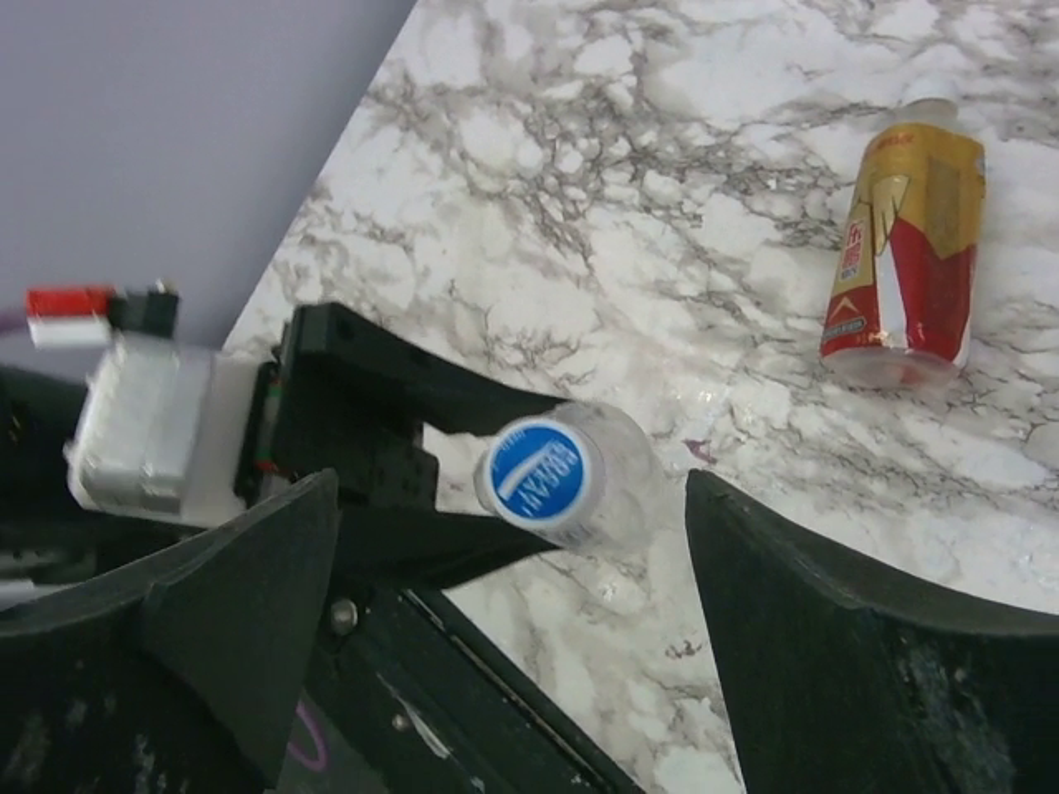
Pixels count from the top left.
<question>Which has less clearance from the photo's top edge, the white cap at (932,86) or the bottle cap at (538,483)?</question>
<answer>the white cap</answer>
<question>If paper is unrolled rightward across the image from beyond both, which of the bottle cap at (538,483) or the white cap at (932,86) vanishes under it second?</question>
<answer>the white cap</answer>
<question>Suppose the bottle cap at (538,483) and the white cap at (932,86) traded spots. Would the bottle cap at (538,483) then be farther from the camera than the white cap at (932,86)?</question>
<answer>yes</answer>
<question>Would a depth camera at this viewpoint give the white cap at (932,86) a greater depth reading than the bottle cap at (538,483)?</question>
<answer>yes</answer>
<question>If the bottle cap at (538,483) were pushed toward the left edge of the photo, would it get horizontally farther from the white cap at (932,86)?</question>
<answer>yes</answer>
